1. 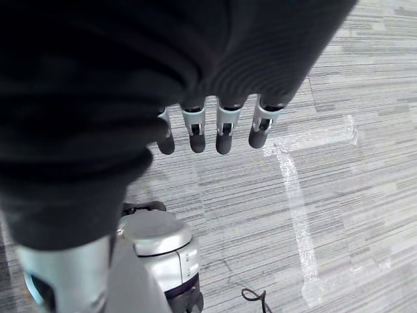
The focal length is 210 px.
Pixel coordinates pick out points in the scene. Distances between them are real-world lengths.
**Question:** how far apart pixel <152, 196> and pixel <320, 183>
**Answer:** 53.4 centimetres

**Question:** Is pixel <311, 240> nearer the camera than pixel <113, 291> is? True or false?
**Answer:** False

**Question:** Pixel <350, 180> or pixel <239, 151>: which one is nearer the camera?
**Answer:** Pixel <239, 151>

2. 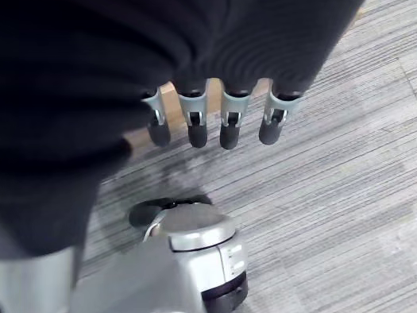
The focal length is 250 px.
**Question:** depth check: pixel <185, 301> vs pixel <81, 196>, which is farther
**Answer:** Pixel <185, 301>

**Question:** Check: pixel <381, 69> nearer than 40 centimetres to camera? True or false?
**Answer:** False

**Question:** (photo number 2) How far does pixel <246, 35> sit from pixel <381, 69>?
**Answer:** 63.3 centimetres

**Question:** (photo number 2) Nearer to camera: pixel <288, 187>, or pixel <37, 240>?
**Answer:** Pixel <37, 240>

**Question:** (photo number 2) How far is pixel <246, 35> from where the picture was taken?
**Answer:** 8.0 centimetres

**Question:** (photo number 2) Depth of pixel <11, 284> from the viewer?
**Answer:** 6.7 centimetres

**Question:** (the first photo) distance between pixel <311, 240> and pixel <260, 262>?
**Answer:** 18.9 centimetres

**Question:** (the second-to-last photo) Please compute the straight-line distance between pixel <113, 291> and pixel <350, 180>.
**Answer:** 78.8 centimetres

